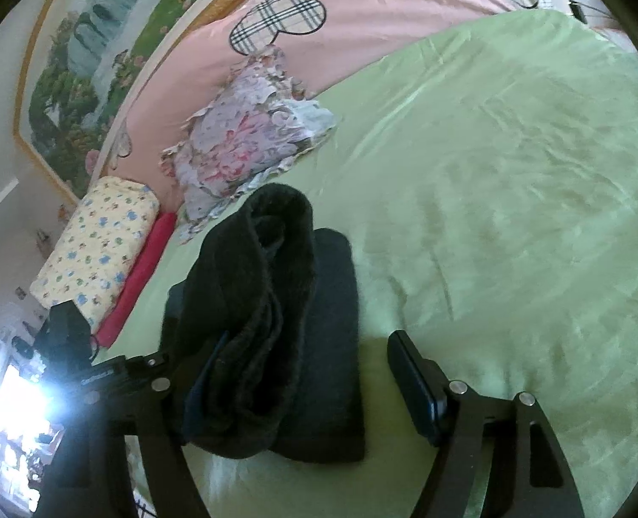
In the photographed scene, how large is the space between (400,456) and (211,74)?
26.40 inches

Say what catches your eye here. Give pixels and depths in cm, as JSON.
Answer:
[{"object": "pants", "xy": [270, 316], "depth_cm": 10.5}, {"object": "yellow patterned pillow", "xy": [100, 240], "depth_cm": 57.9}, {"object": "red bolster", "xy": [142, 274], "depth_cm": 61.1}]

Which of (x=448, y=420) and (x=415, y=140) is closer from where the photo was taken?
(x=448, y=420)

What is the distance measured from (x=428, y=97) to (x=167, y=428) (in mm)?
374

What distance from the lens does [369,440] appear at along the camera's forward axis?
0.295 ft

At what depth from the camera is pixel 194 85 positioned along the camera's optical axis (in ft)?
1.51

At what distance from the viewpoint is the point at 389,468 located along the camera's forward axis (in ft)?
0.25

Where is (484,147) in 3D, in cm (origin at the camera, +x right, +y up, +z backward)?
(12.7, 8.5, -15.7)

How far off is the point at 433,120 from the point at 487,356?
0.24m

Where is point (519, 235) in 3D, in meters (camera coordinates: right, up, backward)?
(0.102, 0.013, -0.104)

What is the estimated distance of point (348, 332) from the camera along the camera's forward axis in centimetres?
12.6

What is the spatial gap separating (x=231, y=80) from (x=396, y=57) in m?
0.34

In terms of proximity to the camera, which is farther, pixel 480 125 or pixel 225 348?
pixel 480 125

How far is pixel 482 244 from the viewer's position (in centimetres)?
11.8

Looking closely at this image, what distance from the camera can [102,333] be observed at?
1.693 feet

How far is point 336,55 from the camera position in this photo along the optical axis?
0.41 m

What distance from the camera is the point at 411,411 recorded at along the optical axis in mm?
77

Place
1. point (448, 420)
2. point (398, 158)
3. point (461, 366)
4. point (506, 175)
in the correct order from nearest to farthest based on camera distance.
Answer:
1. point (448, 420)
2. point (461, 366)
3. point (506, 175)
4. point (398, 158)
